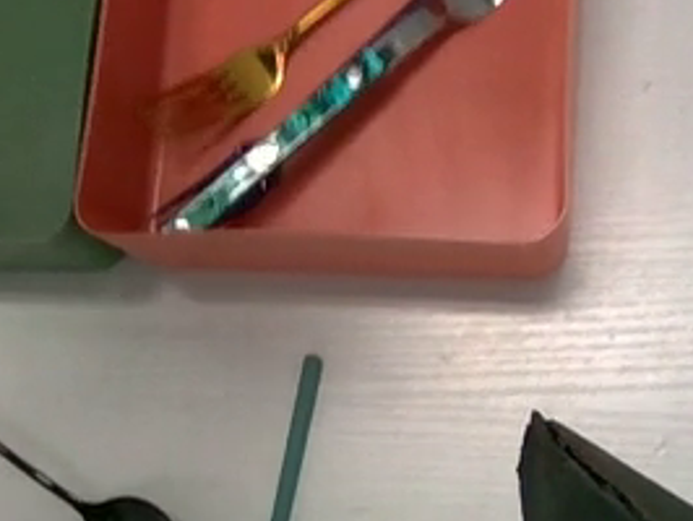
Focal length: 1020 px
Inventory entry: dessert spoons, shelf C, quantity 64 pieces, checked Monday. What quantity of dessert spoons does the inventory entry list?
The entry lists 64 pieces.
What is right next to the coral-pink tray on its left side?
A green container is right next to the coral-pink tray on its left.
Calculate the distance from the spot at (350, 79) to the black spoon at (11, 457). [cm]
21.4 centimetres
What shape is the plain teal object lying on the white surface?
Long, thin and straight
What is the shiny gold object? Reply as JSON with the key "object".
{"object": "fork"}
